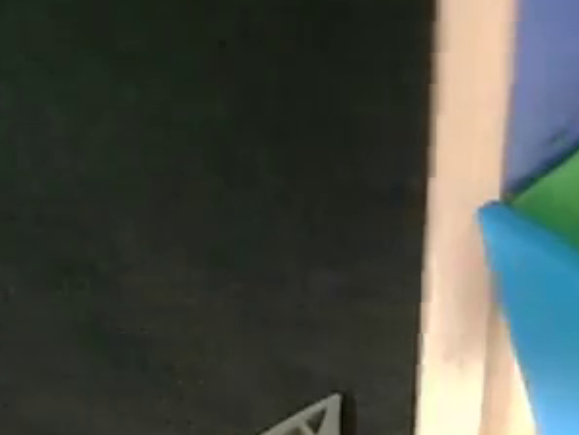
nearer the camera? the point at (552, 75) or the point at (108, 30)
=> The point at (552, 75)
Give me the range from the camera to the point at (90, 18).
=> 17.5 cm
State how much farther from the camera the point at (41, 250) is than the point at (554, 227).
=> 6.5 cm
